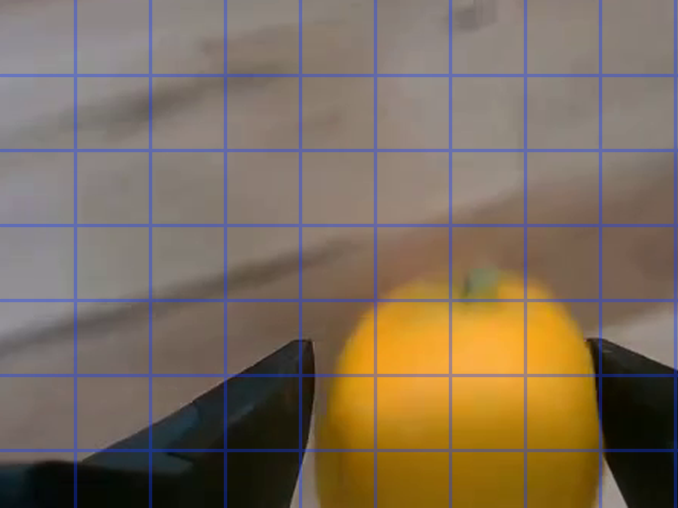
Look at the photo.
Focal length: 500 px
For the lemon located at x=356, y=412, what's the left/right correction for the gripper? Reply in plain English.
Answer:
To line the gripper up with the lemon located at x=356, y=412, it needs to move 2 centimetres left.
